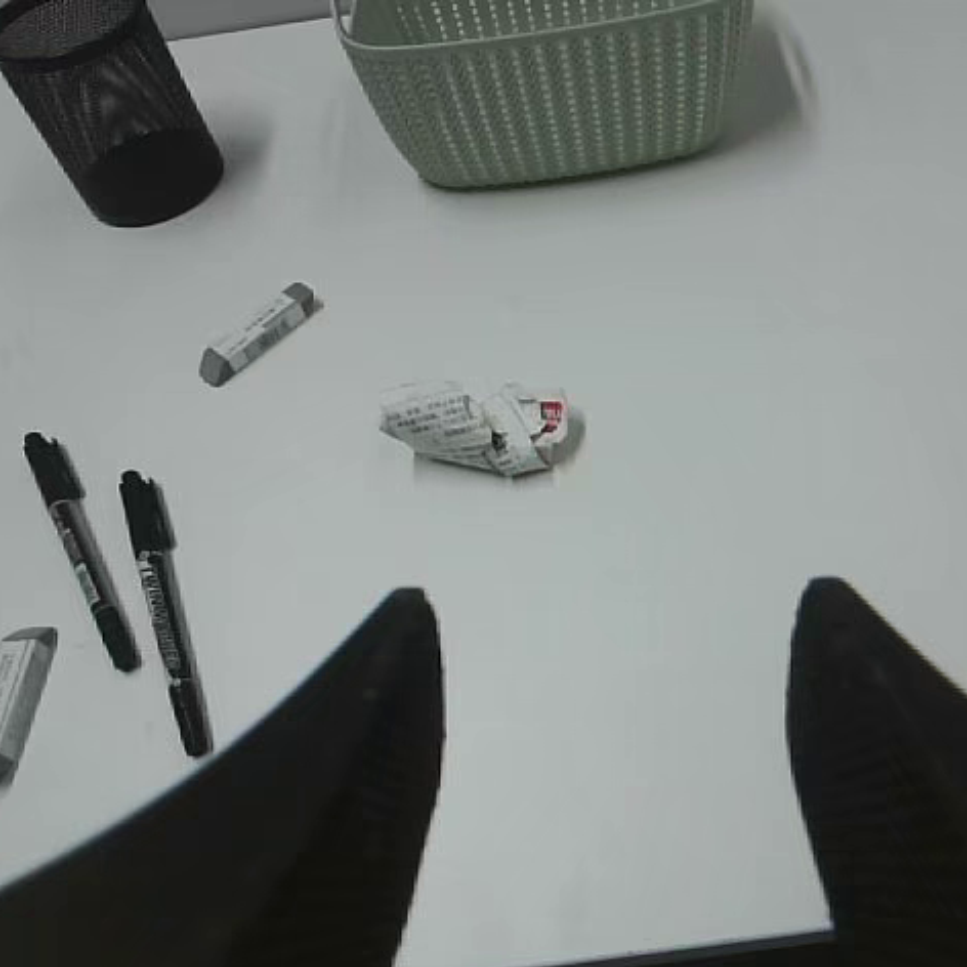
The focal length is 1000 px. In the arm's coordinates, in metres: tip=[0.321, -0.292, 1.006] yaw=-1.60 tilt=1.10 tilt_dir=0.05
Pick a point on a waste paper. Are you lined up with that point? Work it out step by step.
Waste paper: pixel (482, 427)
Going straight down, the gripper lands: below the picture
Offset right in the picture ~ -0.079 m
Offset up in the picture ~ 0.204 m
Picture right, in the arm's axes = (cos(yaw), sin(yaw)) = (cos(-1.60), sin(-1.60)) = (-0.029, -1.000)
Picture up, in the arm's axes = (-sin(yaw), cos(yaw)) = (1.000, -0.029)
Move = offset right * picture right + offset up * picture up = -0.079 * (-0.029, -1.000) + 0.204 * (1.000, -0.029) = (0.206, 0.073) m
Target = tip + move = (0.321, -0.292) + (0.206, 0.073) = (0.527, -0.219) m
Distance to move = sqrt(0.206**2 + 0.073**2) = 0.219 m
Lined up (within 0.02 m)? 0.219 >= 0.02, so no
